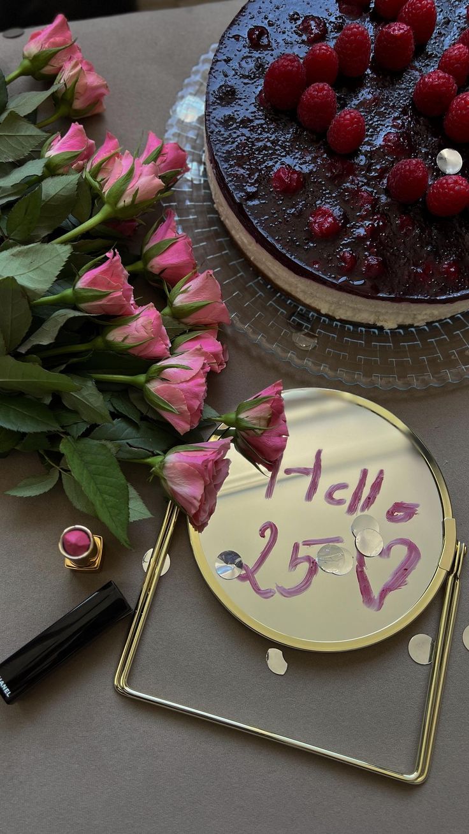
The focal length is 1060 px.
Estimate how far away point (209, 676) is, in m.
0.50
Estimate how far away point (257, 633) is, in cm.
50.6
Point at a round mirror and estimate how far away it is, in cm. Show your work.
Location: (331, 528)
Edges: (254, 629), (406, 428)
Size in pixels = sqrt((406 - 254)^2 + (629 - 428)^2) = 252 px
Actual size ≈ 12.5 cm
Depth = focal length * actual size / size in pixels = 1060 * 12.5 / 252 = 52.6 cm
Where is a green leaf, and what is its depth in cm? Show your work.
Location: (100, 482)
Edges: (70, 437), (129, 546)
Size in pixels = sqrt((129 - 70)^2 + (546 - 437)^2) = 124 px
Actual size ≈ 5.6 cm
Depth = focal length * actual size / size in pixels = 1060 * 5.6 / 124 = 47.9 cm
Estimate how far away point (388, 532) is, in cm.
52.6
